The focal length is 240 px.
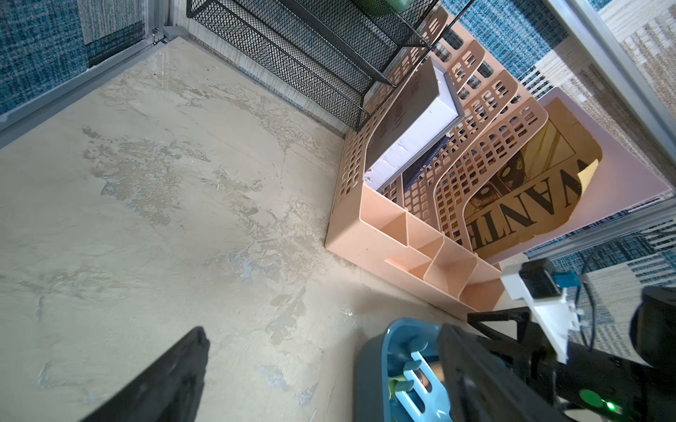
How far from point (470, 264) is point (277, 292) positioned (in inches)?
13.38

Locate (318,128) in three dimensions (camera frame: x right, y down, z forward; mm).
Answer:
(-21, -164, 541)

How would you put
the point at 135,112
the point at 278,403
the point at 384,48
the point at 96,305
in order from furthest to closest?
the point at 384,48
the point at 135,112
the point at 278,403
the point at 96,305

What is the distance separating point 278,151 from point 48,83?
12.79 inches

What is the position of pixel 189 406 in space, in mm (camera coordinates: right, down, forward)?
(-48, 65, 82)

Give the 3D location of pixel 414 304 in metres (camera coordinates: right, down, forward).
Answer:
(0.146, 0.158, 0.400)

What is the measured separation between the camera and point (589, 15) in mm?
370

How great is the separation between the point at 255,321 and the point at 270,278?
0.167 feet

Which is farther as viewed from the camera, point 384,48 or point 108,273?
point 384,48

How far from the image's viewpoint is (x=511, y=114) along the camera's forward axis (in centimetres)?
47.6

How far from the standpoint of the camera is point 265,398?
0.24 m

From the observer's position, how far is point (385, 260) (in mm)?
355

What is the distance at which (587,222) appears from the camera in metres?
0.32

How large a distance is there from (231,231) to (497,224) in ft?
1.51

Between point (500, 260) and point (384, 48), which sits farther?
point (384, 48)

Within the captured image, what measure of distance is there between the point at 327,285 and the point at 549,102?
51.1cm

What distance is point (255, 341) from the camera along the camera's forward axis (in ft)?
0.84

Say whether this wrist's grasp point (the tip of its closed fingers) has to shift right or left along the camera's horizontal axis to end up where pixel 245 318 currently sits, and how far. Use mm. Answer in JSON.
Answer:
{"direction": "left", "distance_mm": 92}

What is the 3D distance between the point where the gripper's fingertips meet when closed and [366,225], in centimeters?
21.8

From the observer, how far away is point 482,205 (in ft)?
1.58

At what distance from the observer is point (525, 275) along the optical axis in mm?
253

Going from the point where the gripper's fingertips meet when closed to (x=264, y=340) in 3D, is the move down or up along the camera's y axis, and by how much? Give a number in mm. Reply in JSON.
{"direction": "down", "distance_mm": 90}

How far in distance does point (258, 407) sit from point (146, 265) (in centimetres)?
17.5

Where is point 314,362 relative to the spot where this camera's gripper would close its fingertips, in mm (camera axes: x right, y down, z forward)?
(-16, 122, 180)

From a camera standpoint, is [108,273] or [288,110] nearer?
[108,273]

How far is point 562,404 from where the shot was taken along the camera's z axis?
24.1 centimetres

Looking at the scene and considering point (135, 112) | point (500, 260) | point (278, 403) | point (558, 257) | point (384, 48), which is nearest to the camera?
point (278, 403)
